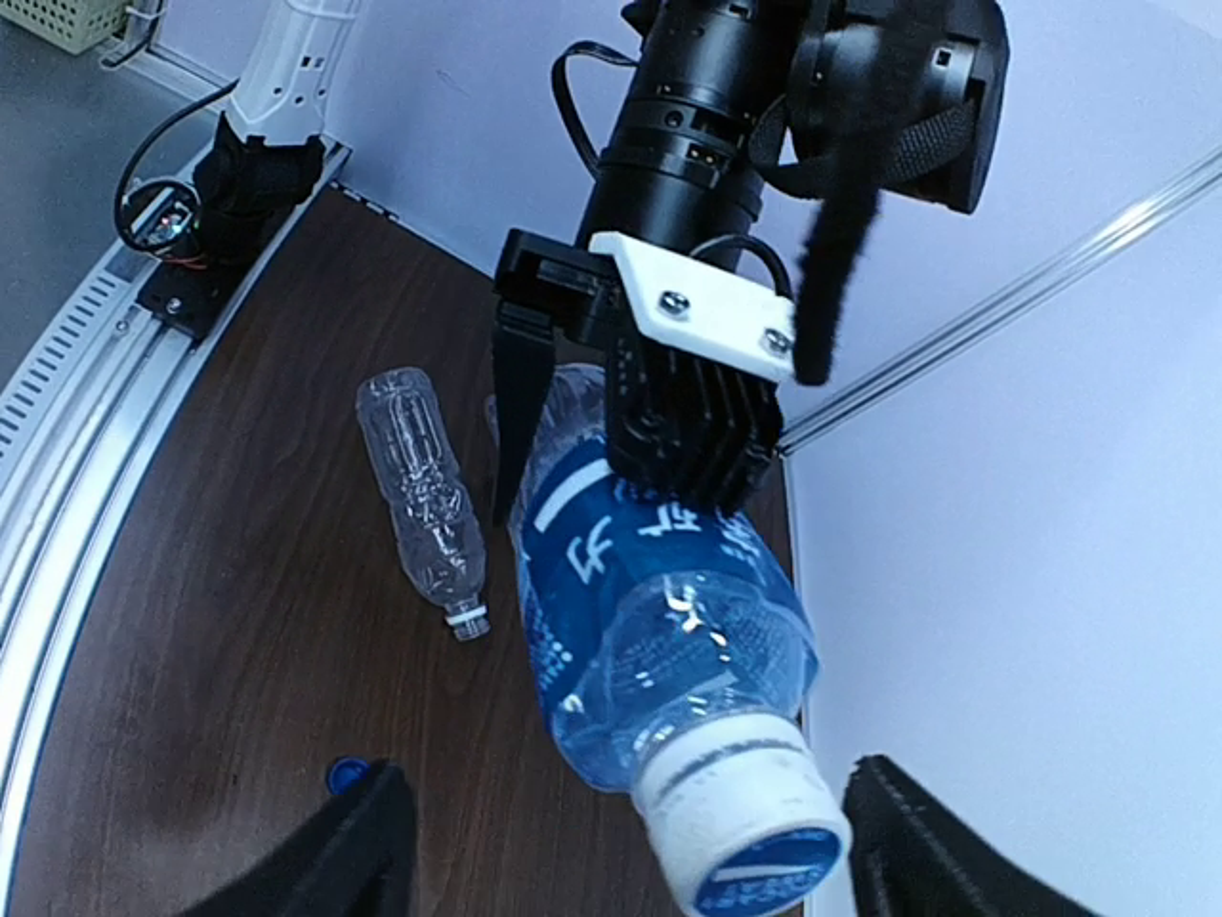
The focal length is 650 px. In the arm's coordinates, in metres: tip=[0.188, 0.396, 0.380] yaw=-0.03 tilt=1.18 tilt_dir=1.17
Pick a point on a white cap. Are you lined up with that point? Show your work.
White cap: pixel (745, 820)
Where the gripper would land if it went straight down: (631, 801)
Error right in the image ≈ 0.006 m
Error up in the image ≈ -0.005 m
Image right, in the arm's axes = (cos(yaw), sin(yaw)) = (cos(-0.03), sin(-0.03)) = (1.000, -0.030)
Image up, in the arm's axes = (-sin(yaw), cos(yaw)) = (0.030, 1.000)
Move = error right × image right + error up × image up = 0.006 × (1.000, -0.030) + (-0.005) × (0.030, 1.000) = (0.006, -0.005) m
Goal = tip + move = (0.188, 0.396) + (0.006, -0.005) = (0.194, 0.391) m
Length of the move = √(0.006² + (-0.005)²) = 0.008 m
Lined up (within 0.02 m)? 0.008 < 0.02, so yes
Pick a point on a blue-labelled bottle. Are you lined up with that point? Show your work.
Blue-labelled bottle: pixel (669, 629)
Where the gripper would land if it went straight down: (631, 801)
Error right in the image ≈ 0.008 m
Error up in the image ≈ 0.030 m
Image right, in the arm's axes = (cos(yaw), sin(yaw)) = (cos(-0.03), sin(-0.03)) = (1.000, -0.030)
Image up, in the arm's axes = (-sin(yaw), cos(yaw)) = (0.030, 1.000)
Move = error right × image right + error up × image up = 0.008 × (1.000, -0.030) + 0.030 × (0.030, 1.000) = (0.009, 0.030) m
Goal = tip + move = (0.188, 0.396) + (0.009, 0.030) = (0.197, 0.426) m
Length of the move = √(0.009² + 0.030²) = 0.031 m
Lined up (within 0.02 m)? 0.031 ≥ 0.02, so no
